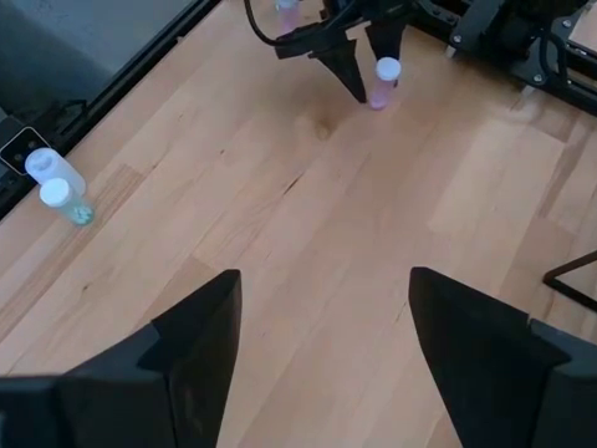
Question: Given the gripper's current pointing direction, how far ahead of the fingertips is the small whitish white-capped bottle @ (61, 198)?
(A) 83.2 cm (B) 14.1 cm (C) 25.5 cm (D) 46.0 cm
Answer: (C) 25.5 cm

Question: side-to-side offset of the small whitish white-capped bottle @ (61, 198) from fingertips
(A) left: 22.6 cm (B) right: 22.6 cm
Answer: (A) left: 22.6 cm

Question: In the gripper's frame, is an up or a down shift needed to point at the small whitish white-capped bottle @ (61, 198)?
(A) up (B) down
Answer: (B) down

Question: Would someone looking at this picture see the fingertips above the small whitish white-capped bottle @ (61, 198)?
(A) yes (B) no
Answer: (B) no

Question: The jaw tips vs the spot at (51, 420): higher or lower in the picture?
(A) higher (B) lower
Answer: (A) higher

